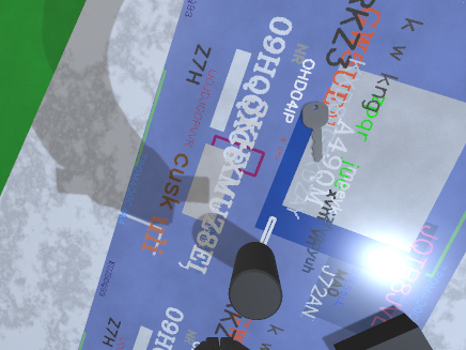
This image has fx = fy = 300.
Does the end effector need a leftward or rightward shift to align with the cylinder at <255, 283>?
right

Along the gripper's pointing direction, would the cylinder at <255, 283> lie beyond a 0.02 metres advance?
yes

Which side of the fingers is the key at <315, 124> on, and how far over? [meters] Digits only. Use signs: + is right.
0.082

Looking at the gripper, is the surface at <438, 197> off to its left or its right?
right

Measured only along the gripper's pointing direction, how far away from the fingertips is the key at <315, 124>? [meters] Digits only.
0.095

How far are the pincers' tips from the surface at <102, 54>? [meters] Digits only.
0.251

